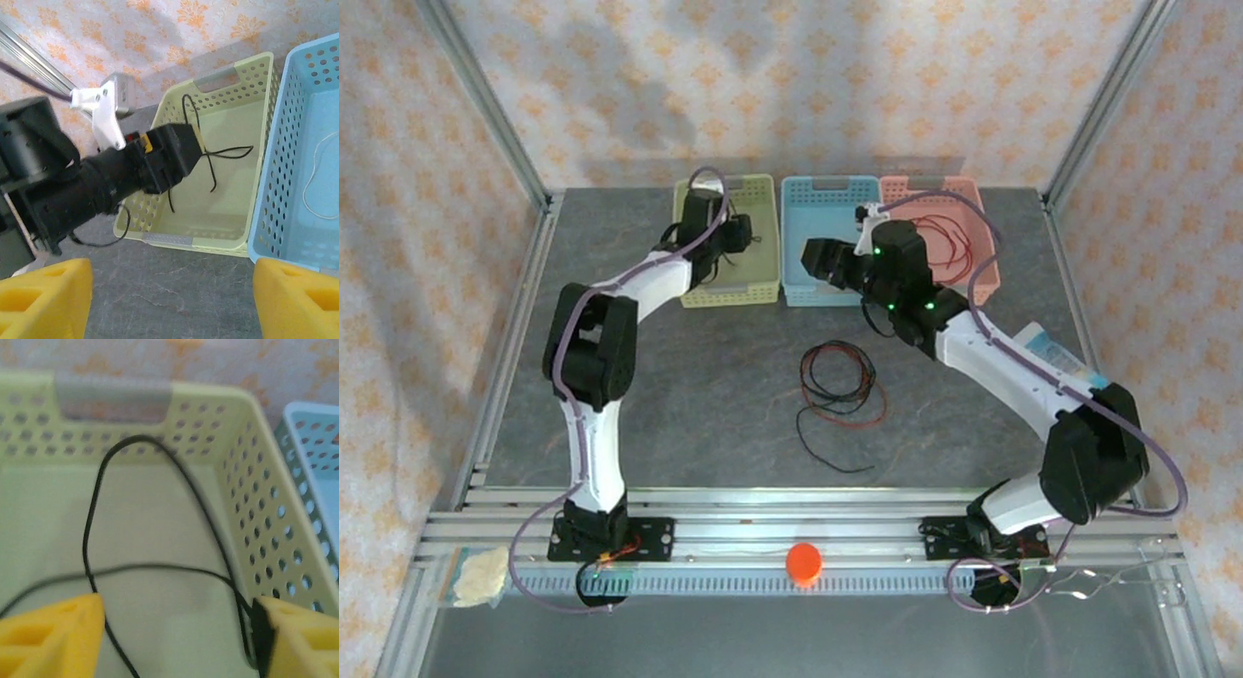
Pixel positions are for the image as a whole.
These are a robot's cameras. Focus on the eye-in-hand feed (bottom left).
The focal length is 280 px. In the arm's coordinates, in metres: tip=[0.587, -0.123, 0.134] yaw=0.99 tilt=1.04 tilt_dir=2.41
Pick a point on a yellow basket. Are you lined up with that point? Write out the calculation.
Yellow basket: pixel (247, 480)
Going straight down, the gripper lands at: (139, 647)
Offset right in the picture ≈ 0.069 m
Offset up in the picture ≈ 0.112 m
Picture right, in the arm's axes = (cos(yaw), sin(yaw)) = (cos(0.99), sin(0.99)) = (0.549, 0.836)
Picture up, in the arm's axes = (-sin(yaw), cos(yaw)) = (-0.836, 0.549)
Move = offset right × picture right + offset up × picture up = 0.069 × (0.549, 0.836) + 0.112 × (-0.836, 0.549) = (-0.056, 0.119) m
New position = tip + move = (0.587, -0.123) + (-0.056, 0.119) = (0.531, -0.004) m
Length of the move = √((-0.056)² + 0.119²) = 0.132 m
Lined up (within 0.02 m)? 0.132 ≥ 0.02, so no
